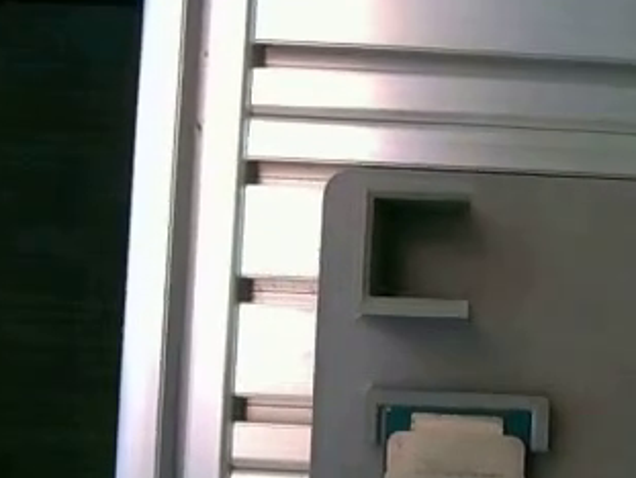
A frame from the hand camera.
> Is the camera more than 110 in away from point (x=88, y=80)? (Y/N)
N.
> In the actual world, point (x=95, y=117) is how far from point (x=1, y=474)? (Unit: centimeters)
Close to 50.5 cm.
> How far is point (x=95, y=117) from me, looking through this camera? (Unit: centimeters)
Maybe 118.1 cm.
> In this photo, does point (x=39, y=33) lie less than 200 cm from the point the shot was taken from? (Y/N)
Y.
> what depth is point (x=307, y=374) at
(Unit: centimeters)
About 27.4 cm from the camera.
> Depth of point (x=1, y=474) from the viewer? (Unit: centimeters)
It's about 115.6 cm away.
